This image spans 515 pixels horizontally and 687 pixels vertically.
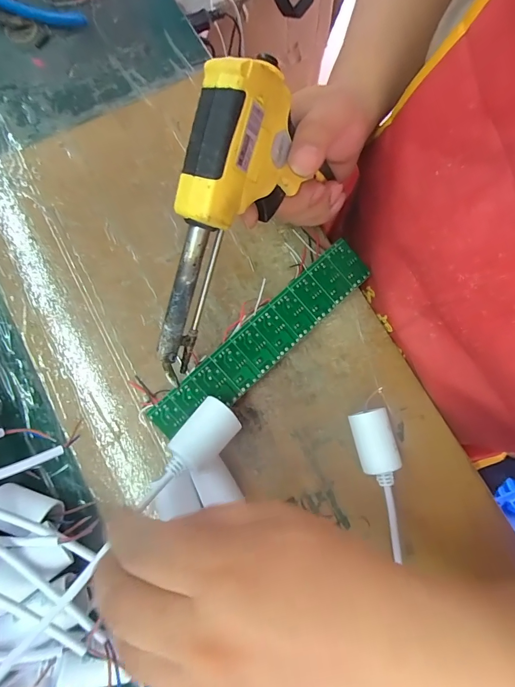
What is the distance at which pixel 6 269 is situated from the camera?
0.297 metres

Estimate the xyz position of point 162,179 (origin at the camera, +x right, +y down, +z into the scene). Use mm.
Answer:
(-85, -146, 322)

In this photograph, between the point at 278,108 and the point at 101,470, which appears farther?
the point at 101,470

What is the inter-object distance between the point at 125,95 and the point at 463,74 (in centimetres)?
28.4

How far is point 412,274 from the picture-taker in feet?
0.814

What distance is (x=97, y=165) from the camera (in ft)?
1.050

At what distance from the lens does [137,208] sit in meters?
0.315

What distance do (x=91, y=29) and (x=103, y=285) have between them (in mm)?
257

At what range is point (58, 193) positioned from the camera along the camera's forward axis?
0.312 meters

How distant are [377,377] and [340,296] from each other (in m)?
0.071

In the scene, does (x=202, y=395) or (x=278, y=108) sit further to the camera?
(x=202, y=395)

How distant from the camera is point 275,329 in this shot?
0.928ft

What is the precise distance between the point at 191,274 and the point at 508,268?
173mm

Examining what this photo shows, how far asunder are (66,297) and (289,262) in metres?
0.185

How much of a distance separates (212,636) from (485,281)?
0.712ft

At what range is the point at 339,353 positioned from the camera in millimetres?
296

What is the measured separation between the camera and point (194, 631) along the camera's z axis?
0.136m

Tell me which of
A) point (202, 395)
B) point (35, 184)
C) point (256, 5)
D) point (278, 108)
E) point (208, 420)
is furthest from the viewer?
point (256, 5)

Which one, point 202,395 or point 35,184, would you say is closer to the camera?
point 202,395

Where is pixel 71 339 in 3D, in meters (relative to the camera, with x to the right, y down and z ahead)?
(-0.146, -0.003, 0.285)

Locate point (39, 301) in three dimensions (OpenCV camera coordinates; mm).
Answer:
(-175, -34, 291)

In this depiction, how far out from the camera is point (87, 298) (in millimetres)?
290

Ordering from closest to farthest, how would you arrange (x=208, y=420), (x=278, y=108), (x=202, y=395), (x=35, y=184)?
(x=278, y=108)
(x=208, y=420)
(x=202, y=395)
(x=35, y=184)
